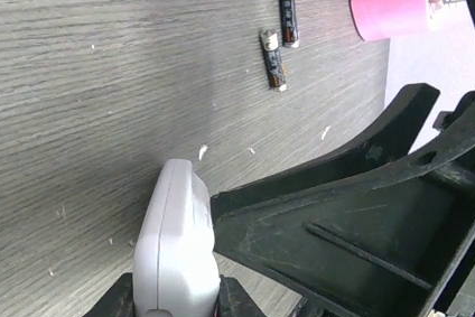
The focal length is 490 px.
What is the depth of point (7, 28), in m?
0.148
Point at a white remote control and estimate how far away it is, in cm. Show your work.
Position in the image: (175, 263)
Edge pixels: (133, 285), (219, 285)
Size in the image = 219 - 133 = 86 px
Actual size ≈ 2.1 cm
Distance = focal length × actual size / size in the image = 490 × 2.1 / 86 = 12.0 cm
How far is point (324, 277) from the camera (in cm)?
18.2
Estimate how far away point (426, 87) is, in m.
0.221
